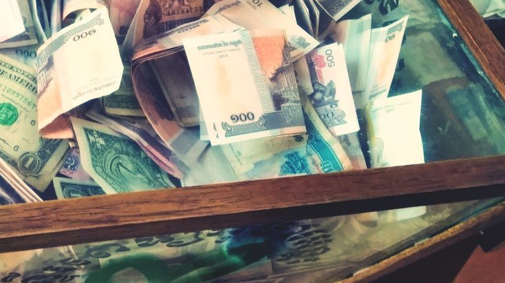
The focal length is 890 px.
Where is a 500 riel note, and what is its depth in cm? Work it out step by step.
Position in the image: (245, 85)
Edges: (205, 35), (284, 135)
Size in the image = √((284 - 205)² + (135 - 35)²) = 127 px
Actual size ≈ 8.1 cm
Depth = focal length × actual size / size in the image = 890 × 8.1 / 127 = 56.8 cm
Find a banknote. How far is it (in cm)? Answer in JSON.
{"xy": [5, 121], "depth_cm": 56.2}
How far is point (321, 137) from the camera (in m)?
0.580
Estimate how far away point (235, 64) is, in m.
0.577
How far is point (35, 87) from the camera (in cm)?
58.5
